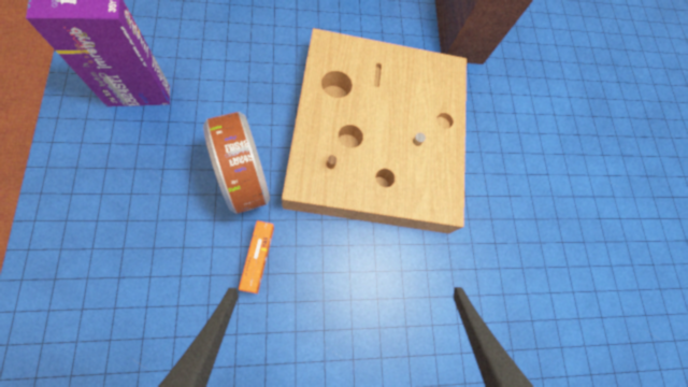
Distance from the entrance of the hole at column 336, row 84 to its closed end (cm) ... 3
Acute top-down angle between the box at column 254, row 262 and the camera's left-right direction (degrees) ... 80
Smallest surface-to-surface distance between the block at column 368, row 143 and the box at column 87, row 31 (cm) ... 13
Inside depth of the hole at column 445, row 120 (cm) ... 1
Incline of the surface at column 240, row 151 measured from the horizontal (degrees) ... 12
